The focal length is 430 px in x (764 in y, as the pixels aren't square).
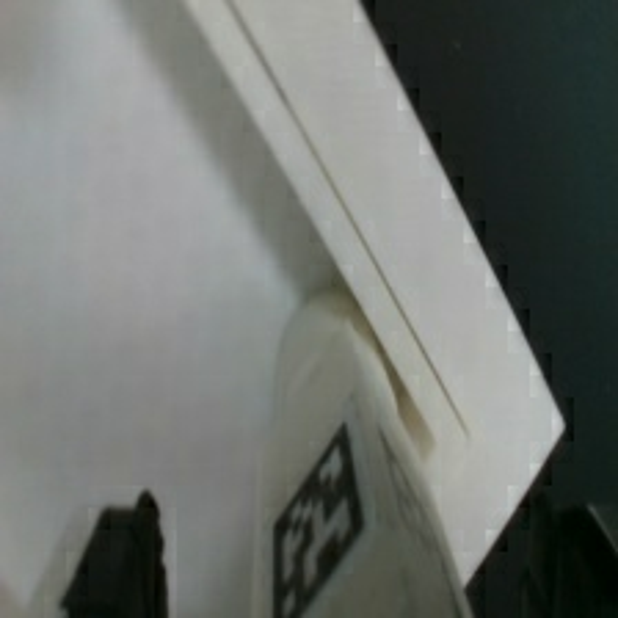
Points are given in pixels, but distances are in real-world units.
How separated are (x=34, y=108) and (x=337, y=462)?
10.2 cm

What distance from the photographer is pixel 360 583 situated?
0.067 meters

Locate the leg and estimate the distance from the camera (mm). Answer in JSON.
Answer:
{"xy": [337, 497], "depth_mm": 79}

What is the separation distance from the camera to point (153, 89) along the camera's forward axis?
12.3 cm

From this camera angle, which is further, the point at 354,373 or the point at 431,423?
the point at 431,423

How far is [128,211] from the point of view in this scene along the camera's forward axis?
0.128 metres

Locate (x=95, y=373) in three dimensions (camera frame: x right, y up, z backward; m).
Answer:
(-0.067, -0.012, -0.135)

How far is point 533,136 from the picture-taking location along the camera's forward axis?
137 millimetres

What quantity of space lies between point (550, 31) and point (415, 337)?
0.231 feet

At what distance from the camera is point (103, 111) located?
0.123 meters

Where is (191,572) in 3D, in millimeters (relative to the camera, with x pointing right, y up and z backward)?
(-41, -51, -149)

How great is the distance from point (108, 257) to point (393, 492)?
0.314ft

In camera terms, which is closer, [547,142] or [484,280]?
[484,280]

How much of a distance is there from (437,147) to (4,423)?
0.143 m

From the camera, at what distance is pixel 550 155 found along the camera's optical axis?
5.45 inches

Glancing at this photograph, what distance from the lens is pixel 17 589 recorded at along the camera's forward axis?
0.477 feet

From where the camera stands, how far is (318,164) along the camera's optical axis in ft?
0.342

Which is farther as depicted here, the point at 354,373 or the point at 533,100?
the point at 533,100
